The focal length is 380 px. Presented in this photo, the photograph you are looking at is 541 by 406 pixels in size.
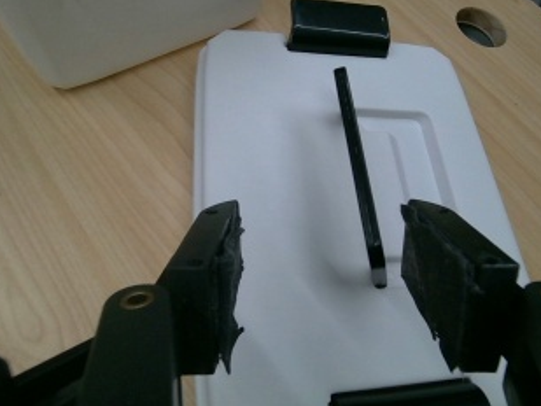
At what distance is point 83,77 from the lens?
0.236 m

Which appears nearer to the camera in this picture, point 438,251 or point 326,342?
point 438,251

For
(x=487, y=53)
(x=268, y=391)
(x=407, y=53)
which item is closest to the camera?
(x=268, y=391)

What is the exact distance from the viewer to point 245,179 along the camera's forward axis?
20.5 cm

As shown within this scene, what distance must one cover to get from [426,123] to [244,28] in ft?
0.494

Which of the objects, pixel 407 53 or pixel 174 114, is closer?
pixel 174 114

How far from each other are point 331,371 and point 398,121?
162 mm

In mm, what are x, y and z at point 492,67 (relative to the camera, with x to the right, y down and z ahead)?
(190, -116, 313)

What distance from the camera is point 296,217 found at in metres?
0.196

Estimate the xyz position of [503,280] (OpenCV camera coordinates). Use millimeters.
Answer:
(43, 14, 68)

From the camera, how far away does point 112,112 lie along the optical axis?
0.786 ft

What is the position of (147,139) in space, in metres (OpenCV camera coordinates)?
(-0.074, -0.039, 0.235)

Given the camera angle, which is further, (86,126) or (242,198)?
(86,126)

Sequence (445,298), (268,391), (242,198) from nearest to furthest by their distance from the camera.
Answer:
(445,298) → (268,391) → (242,198)

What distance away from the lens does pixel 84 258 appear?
0.200 meters

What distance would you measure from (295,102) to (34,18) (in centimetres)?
14.0

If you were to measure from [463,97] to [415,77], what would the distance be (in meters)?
0.037

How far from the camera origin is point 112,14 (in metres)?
0.214

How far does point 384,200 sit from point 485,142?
119mm

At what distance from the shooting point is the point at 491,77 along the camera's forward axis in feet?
1.007

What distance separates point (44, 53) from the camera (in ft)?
0.688

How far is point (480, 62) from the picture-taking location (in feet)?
1.027
